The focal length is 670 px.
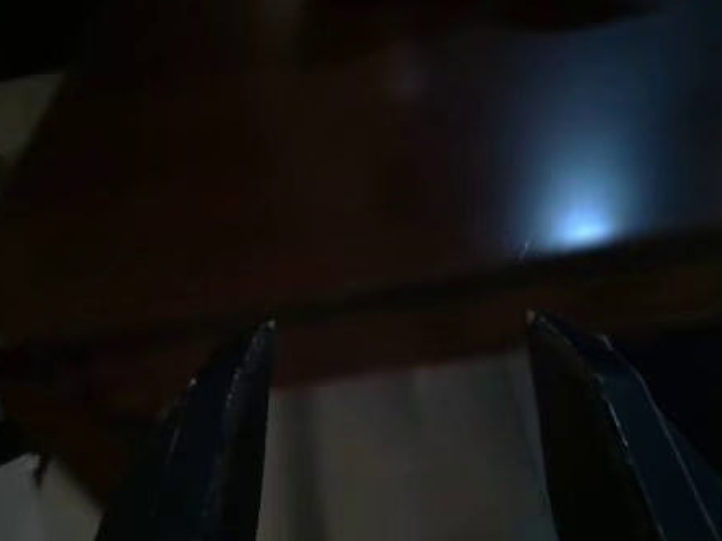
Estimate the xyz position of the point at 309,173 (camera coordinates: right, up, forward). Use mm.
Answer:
(-24, 46, 311)

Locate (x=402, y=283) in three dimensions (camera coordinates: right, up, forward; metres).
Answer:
(0.016, -0.005, 0.253)

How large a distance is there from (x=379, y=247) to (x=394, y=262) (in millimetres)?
11

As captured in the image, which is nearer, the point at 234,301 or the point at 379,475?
the point at 234,301

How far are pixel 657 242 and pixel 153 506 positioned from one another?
0.219 metres

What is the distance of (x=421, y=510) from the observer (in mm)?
856

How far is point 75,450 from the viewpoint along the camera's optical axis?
0.301 meters

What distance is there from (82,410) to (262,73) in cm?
21.9

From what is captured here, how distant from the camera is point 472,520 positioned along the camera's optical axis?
0.838 m

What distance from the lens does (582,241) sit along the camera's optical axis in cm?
24.8

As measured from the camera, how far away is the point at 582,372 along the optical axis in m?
0.087

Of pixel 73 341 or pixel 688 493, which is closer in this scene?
pixel 688 493

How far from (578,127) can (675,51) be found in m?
0.082

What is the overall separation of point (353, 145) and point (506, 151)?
74 mm

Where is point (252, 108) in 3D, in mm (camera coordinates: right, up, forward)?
(-61, 91, 367)

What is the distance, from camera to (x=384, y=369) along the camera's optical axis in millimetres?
275

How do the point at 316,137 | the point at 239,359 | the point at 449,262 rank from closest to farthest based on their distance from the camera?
1. the point at 239,359
2. the point at 449,262
3. the point at 316,137

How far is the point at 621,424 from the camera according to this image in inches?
3.07

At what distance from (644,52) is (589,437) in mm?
308

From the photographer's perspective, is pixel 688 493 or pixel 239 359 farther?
pixel 239 359

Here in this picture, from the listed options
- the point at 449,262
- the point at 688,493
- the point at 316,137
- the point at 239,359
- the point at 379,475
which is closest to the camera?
the point at 688,493

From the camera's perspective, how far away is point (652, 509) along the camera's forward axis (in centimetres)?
6.9

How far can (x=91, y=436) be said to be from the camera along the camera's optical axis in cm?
29.5
